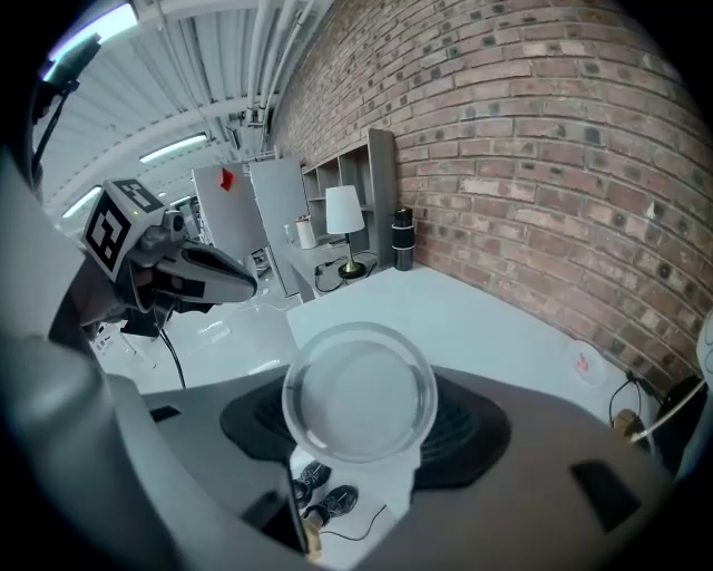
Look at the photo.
What depth does the camera see the point at column 259, row 320 at (meters)?
1.577 m.

What depth does the camera see the point at column 500, row 349 at (meters)?
0.329 m.

What depth does the camera see the point at column 212, row 229 at (meters)?
1.034 m.

